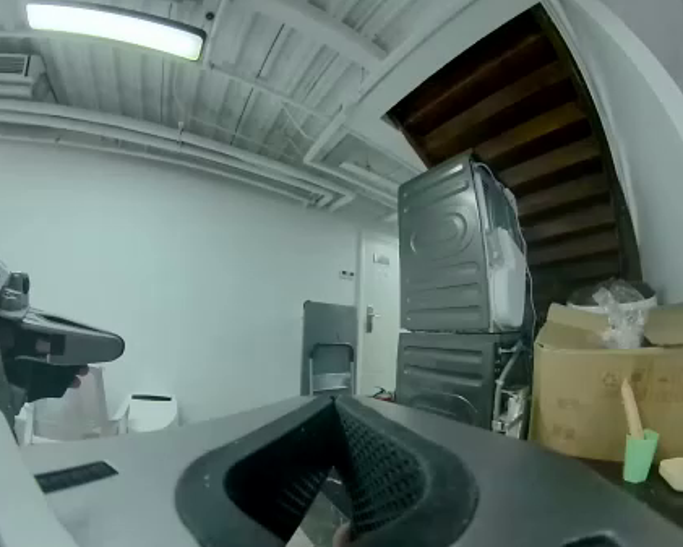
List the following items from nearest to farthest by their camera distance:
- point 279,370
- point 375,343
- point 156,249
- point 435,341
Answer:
point 435,341
point 156,249
point 279,370
point 375,343

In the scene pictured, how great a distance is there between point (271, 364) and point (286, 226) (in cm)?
140.7

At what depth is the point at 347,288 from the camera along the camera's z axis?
2853 millimetres

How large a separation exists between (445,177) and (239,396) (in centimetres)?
229.1

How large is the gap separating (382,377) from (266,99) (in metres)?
3.161

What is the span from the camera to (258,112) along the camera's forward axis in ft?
5.952

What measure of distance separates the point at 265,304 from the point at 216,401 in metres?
0.987

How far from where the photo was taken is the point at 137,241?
65.91 inches

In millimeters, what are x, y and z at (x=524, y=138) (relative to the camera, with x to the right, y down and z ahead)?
(1221, -896, 1297)

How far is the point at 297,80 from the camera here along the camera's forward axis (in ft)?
5.039

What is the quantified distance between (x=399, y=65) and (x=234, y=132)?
1.558 metres

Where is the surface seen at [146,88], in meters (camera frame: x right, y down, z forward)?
(-1.553, -1.496, 1.367)

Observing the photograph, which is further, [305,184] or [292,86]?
[305,184]

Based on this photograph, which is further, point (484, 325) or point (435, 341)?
point (435, 341)

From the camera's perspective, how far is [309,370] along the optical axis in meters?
2.187

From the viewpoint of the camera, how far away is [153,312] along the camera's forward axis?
66.02 inches

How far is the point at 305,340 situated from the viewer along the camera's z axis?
2.247 m

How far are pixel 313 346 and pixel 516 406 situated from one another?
1.941 meters

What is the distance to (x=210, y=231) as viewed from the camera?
2.060m

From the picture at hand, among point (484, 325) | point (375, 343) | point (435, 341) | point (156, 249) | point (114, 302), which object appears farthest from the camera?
point (375, 343)

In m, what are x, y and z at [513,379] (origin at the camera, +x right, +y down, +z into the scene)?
(0.701, 0.427, 0.837)

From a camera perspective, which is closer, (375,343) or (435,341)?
(435,341)

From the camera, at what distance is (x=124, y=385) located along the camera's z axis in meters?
1.422
